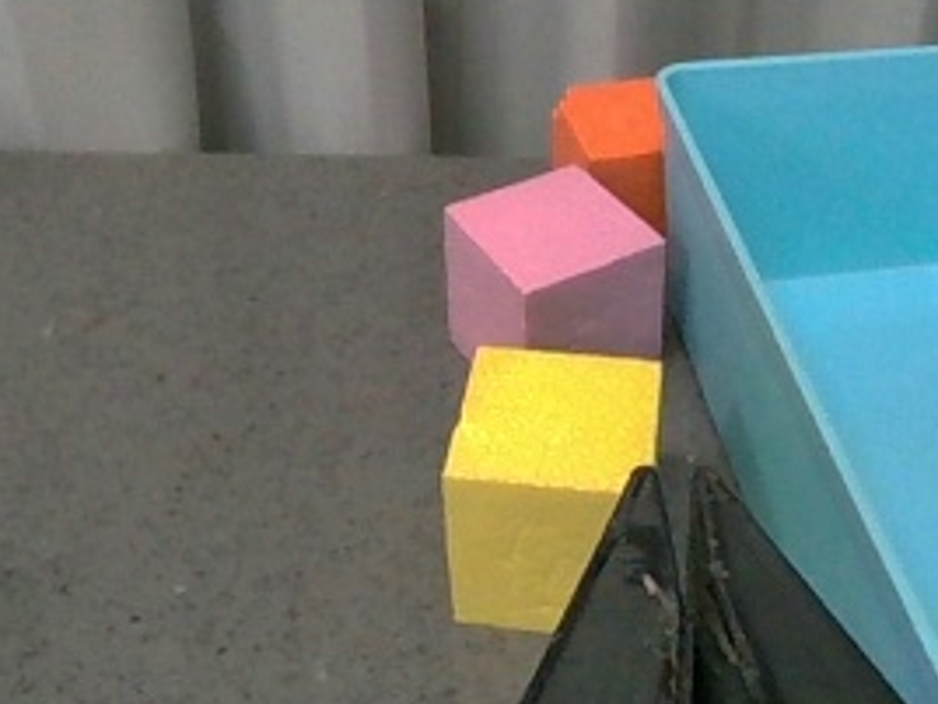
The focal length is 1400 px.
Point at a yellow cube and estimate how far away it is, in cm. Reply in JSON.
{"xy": [554, 478], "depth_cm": 38.6}
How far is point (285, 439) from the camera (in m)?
0.497
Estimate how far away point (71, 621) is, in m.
0.429
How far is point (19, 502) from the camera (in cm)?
47.2
